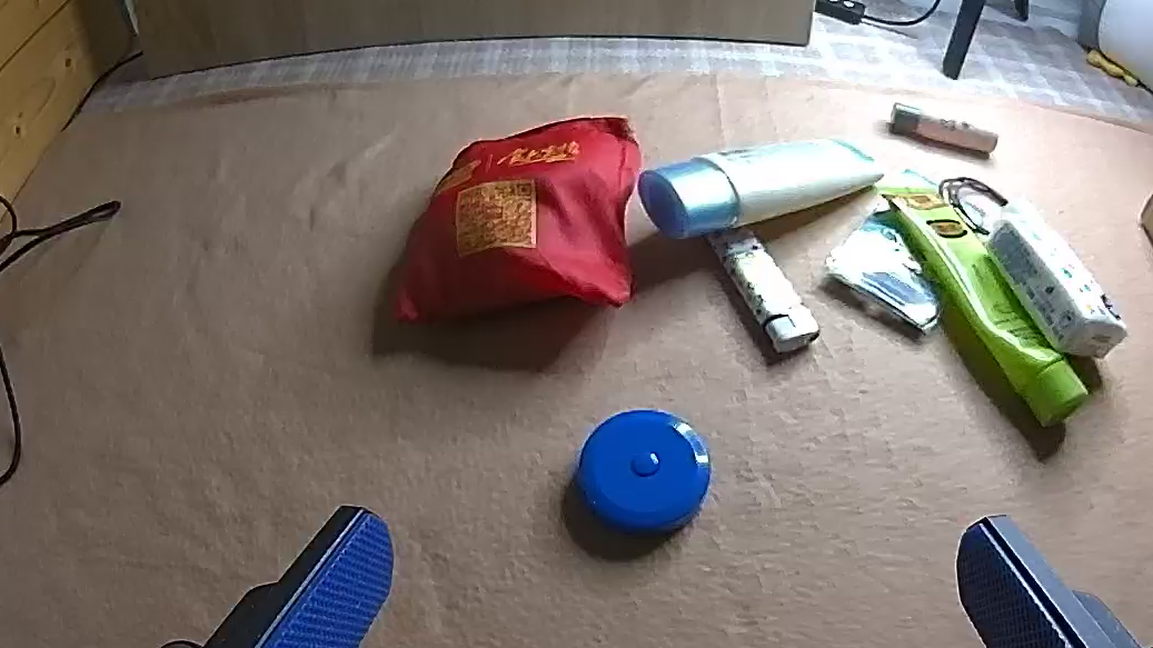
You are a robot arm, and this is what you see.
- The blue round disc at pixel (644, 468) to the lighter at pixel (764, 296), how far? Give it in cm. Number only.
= 10.3
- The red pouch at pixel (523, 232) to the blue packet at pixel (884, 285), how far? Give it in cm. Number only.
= 17.2
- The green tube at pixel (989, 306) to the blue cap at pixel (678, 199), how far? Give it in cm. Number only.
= 15.9
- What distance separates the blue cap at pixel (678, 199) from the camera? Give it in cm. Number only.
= 30.4
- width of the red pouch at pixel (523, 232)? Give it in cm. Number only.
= 9.8
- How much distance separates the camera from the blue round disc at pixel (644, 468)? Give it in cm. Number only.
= 25.3
